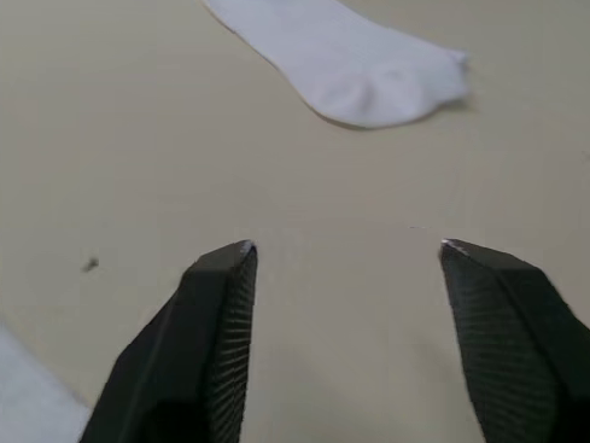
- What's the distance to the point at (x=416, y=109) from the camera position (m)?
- About 0.243 meters from the camera.
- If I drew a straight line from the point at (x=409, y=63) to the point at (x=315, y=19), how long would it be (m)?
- Straight line: 0.081 meters.
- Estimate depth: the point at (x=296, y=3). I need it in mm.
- It's roughly 330 millimeters from the lens.
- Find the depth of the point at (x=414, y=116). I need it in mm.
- Around 238 millimeters.
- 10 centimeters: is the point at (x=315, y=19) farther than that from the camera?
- Yes
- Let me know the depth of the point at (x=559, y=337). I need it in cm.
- About 6.2 centimeters from the camera.
